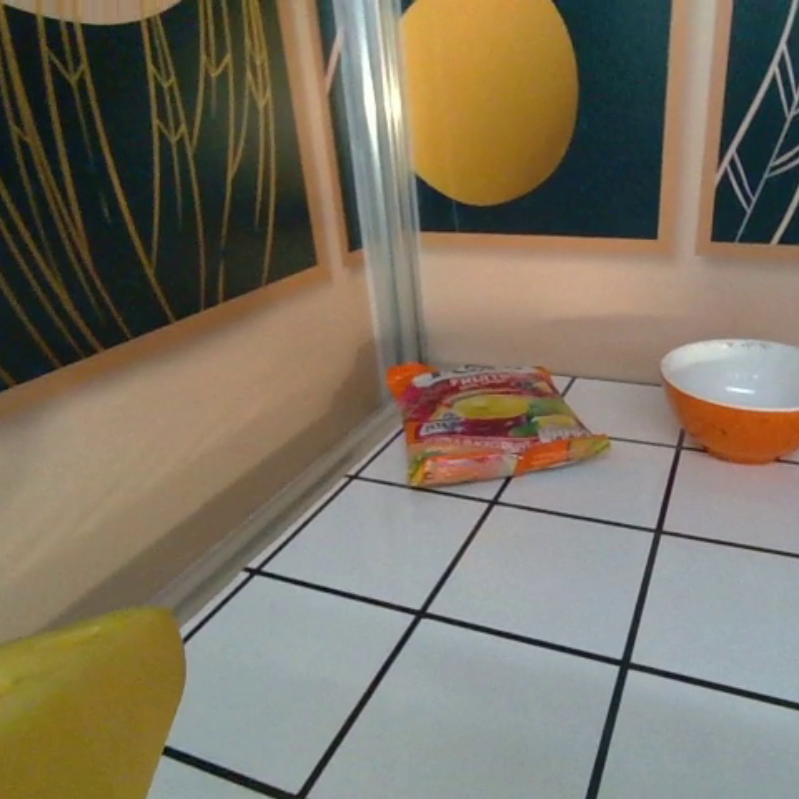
Determine the axial distance between the fingertips and the snack packet. No need to be exact.
Answer:
0.31 m
